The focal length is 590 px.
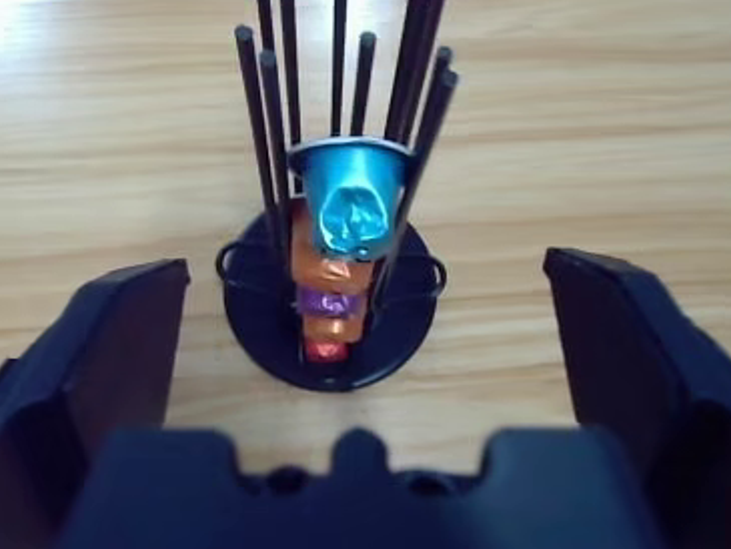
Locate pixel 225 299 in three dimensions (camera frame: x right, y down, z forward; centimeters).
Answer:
(-7.1, 1.3, 29.9)

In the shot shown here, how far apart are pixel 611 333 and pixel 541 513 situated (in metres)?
0.054

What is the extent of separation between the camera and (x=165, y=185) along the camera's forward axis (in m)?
0.323

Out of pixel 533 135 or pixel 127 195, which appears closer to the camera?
pixel 127 195

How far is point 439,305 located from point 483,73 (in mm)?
155

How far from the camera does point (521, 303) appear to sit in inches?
12.54

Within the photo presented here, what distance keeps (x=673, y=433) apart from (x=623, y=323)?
2.0cm

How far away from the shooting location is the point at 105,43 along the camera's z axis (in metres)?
0.351

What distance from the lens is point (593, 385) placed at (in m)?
0.105

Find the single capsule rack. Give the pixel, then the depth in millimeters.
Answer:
(331, 143), 156 millimeters

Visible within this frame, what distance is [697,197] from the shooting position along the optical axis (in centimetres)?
35.3

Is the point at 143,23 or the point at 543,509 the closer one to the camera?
the point at 543,509

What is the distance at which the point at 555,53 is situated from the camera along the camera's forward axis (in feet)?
1.250

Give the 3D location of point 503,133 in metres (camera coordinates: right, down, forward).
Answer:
(0.082, -0.084, 0.356)

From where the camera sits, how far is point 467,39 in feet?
1.242

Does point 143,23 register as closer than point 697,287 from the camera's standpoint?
No

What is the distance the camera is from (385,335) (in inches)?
11.70

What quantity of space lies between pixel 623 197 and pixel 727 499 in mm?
304
